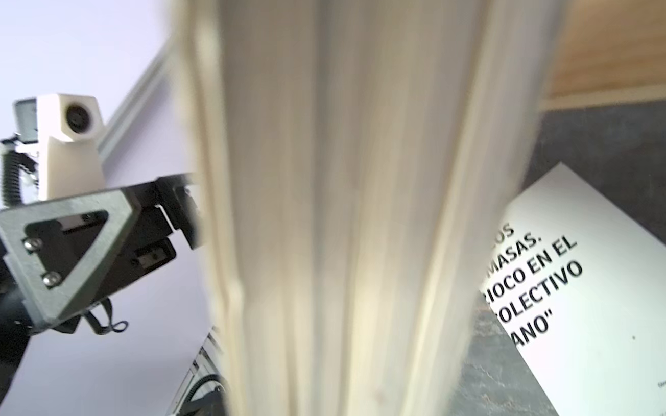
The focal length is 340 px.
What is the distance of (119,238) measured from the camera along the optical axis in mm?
192

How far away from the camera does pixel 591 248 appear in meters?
0.343

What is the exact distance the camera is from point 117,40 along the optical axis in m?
0.602

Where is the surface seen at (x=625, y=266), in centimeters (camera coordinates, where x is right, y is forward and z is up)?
(26.8, 32.0, -5.0)

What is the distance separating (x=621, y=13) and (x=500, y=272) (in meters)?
0.251

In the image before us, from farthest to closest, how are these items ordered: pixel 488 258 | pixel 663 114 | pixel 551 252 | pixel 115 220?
pixel 663 114, pixel 551 252, pixel 115 220, pixel 488 258

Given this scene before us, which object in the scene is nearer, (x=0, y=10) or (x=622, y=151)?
(x=622, y=151)

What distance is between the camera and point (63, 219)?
207 mm

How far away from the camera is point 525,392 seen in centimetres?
36.5

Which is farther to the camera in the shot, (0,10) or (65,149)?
(0,10)

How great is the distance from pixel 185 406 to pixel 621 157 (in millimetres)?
502

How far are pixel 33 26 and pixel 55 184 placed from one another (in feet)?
1.579

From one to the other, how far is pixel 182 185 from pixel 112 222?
11.6 cm

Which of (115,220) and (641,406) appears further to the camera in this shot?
(641,406)

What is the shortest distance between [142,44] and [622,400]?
806 mm

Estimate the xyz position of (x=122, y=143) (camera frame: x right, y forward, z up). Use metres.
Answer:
(-0.383, 0.618, 0.111)

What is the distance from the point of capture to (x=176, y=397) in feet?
2.538

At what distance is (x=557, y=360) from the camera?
0.325m

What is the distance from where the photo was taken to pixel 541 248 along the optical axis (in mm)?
375

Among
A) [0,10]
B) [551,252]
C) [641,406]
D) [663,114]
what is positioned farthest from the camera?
[0,10]

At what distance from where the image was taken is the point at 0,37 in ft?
1.673

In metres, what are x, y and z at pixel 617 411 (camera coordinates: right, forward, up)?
(0.227, 0.284, -0.152)

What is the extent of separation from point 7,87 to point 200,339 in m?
0.564
